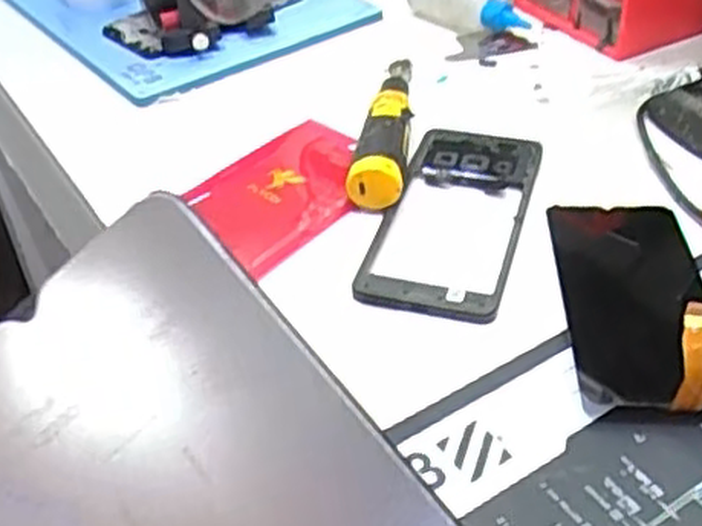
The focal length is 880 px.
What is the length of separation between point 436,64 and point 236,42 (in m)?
0.151

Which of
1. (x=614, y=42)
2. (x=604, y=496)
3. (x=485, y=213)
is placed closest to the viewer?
(x=604, y=496)

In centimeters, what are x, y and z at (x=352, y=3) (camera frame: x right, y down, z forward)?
(0.1, -20.7, 70.1)

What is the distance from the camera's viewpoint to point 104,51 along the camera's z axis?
692 mm

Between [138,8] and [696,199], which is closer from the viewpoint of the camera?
[696,199]

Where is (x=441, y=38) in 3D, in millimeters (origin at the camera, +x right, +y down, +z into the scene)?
(69, -172, 674)

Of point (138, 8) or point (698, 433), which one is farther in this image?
point (138, 8)

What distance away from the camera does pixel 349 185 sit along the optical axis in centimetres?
50.1

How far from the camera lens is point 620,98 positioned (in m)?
0.554

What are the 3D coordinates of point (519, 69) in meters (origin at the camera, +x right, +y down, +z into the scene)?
(0.121, -0.139, 0.628)

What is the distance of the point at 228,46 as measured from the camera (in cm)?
66.0

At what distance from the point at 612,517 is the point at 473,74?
1.240ft

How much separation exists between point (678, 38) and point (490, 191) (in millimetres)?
231

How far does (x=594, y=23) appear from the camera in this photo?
652 mm

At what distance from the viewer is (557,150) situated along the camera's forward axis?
54.3 centimetres

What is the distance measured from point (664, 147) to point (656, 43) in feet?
0.451

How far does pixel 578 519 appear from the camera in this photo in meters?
0.343

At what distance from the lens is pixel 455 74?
0.640 metres

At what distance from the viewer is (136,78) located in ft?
2.143

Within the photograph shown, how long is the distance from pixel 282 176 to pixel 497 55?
8.73 inches

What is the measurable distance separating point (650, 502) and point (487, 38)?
16.34 inches

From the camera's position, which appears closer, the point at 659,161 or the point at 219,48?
the point at 659,161

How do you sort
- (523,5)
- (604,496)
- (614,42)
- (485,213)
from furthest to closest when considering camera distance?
1. (523,5)
2. (614,42)
3. (485,213)
4. (604,496)
